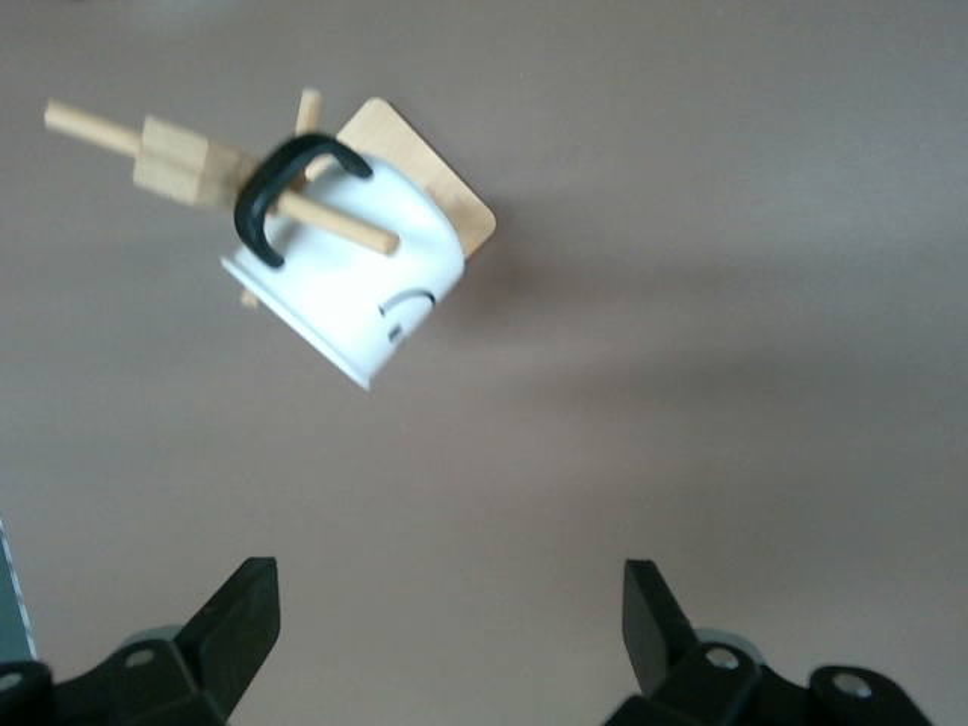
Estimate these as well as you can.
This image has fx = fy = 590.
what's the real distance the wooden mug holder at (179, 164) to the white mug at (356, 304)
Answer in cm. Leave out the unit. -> 9.1
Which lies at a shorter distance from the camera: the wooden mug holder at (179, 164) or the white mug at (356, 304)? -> wooden mug holder
